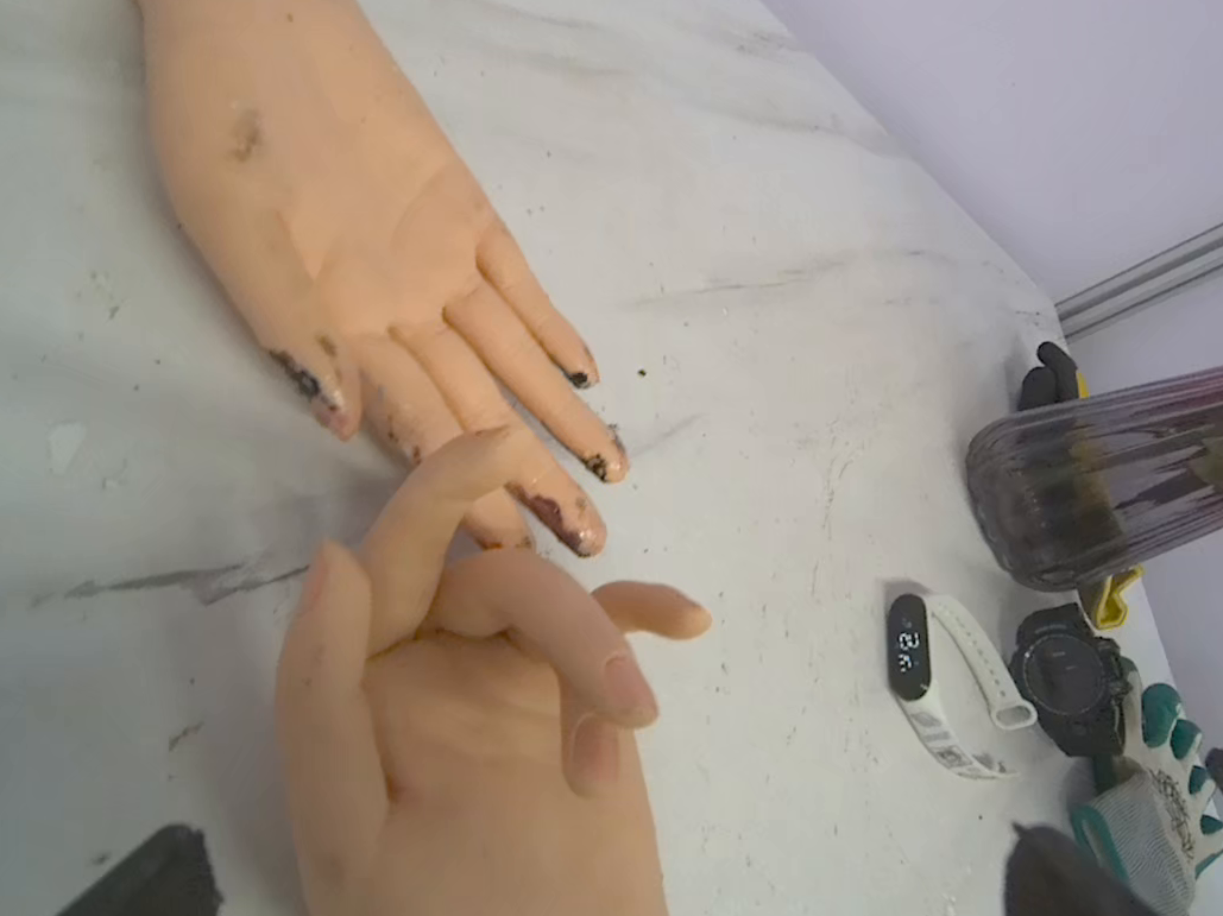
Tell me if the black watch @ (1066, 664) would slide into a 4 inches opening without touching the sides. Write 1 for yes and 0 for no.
1
